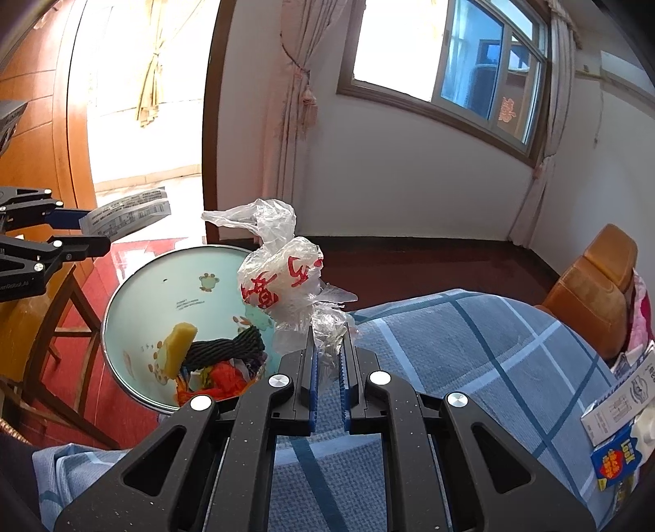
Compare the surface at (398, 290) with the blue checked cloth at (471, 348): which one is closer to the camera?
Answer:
blue checked cloth at (471, 348)
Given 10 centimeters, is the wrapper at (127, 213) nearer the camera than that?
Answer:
no
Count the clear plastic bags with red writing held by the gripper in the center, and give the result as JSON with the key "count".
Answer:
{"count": 1}
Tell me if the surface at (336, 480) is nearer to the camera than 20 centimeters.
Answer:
yes
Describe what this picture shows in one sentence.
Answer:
A black gripper holds a crumpled plastic bag with red characters beside a pale green tub containing several items, with a blue checked cloth, a window and a doorway in the room around it.
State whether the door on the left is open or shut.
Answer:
The door on the left is open.
